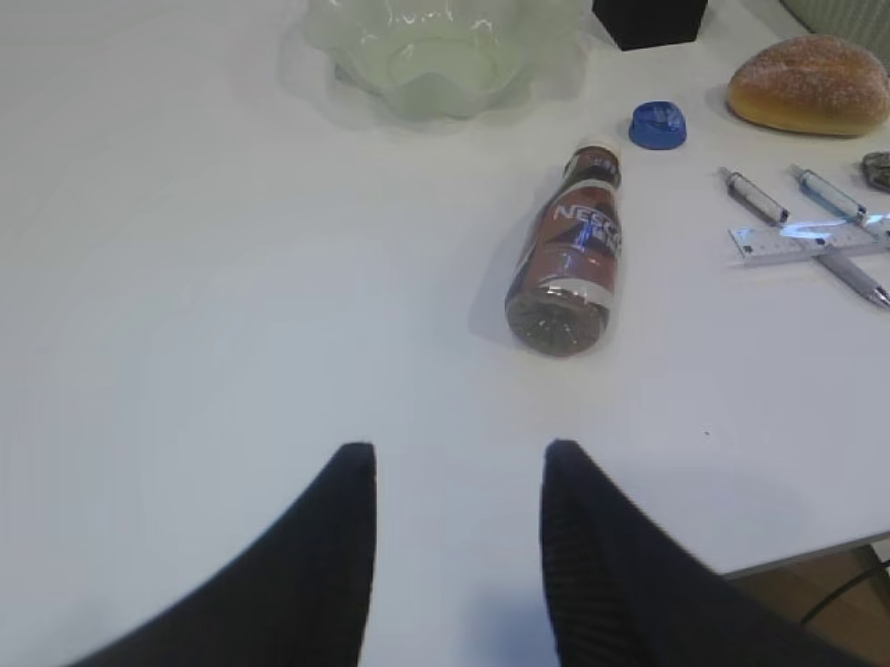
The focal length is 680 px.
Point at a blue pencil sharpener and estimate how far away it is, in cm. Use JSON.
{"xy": [657, 125], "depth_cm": 51.1}
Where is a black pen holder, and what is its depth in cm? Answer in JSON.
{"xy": [650, 21], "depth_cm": 58.8}
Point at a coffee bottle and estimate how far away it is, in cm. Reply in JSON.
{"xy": [569, 253], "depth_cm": 37.5}
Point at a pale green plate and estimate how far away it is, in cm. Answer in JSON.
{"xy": [438, 47], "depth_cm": 59.4}
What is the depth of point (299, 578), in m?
0.077
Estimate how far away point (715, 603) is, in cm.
7.2
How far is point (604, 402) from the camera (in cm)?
38.4
